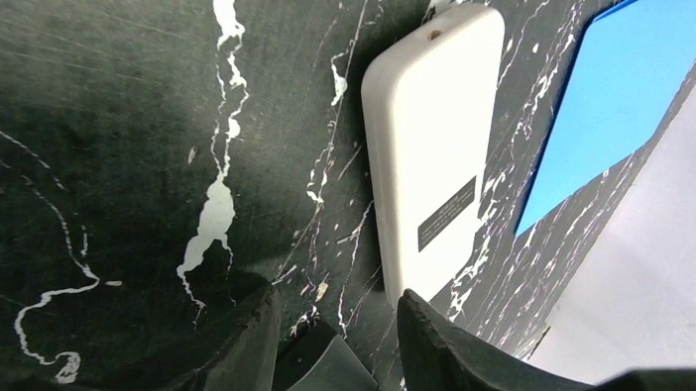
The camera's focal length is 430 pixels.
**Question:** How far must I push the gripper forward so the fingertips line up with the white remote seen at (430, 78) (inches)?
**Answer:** approximately 1.2 inches

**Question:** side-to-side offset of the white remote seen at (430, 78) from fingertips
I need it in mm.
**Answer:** right by 27 millimeters

